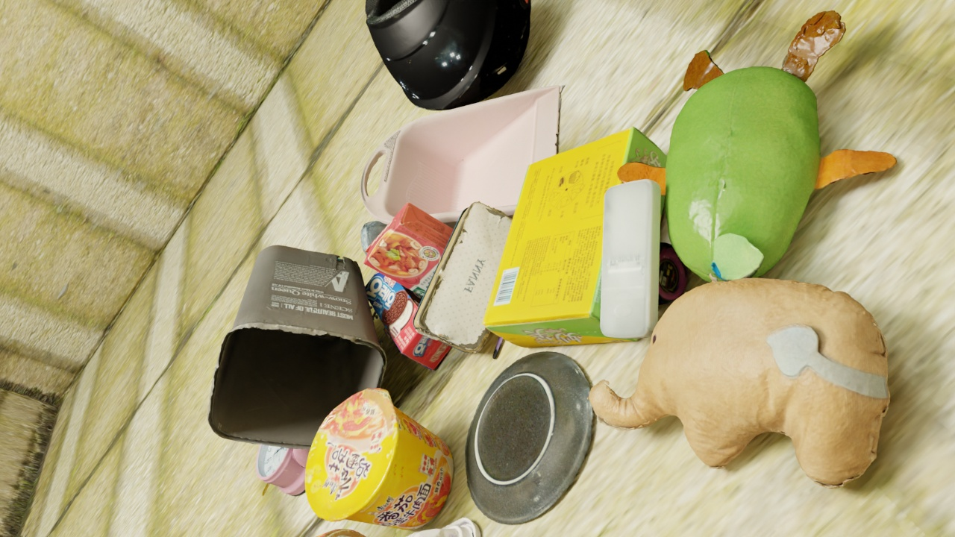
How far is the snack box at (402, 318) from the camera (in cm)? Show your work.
Edges: (371, 277), (438, 367)
True size ≈ 15.3 cm
Size in the image = √((438 − 371)² + (367 − 277)²) = 112 px
Focal length ≈ 680 px
Distance = focal length × true size ÷ size in the image = 680 × 15.3 ÷ 112 = 92.9 cm
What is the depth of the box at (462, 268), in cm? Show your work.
Edges: (500, 210), (443, 343)
True size ≈ 17.1 cm
Size in the image = √((500 − 443)² + (343 − 210)²) = 145 px
Distance = focal length × true size ÷ size in the image = 680 × 17.1 ÷ 145 = 80.2 cm
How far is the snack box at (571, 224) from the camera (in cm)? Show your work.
Edges: (616, 132), (562, 345)
True size ≈ 22.9 cm
Size in the image = √((616 − 562)² + (345 − 132)²) = 220 px
Distance = focal length × true size ÷ size in the image = 680 × 22.9 ÷ 220 = 70.8 cm
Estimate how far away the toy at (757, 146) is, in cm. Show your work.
Edges: (626, 181), (831, 10)
True size ≈ 22.7 cm
Size in the image = √((831 − 626)² + (181 − 10)²) = 267 px
Distance = focal length × true size ÷ size in the image = 680 × 22.7 ÷ 267 = 57.8 cm
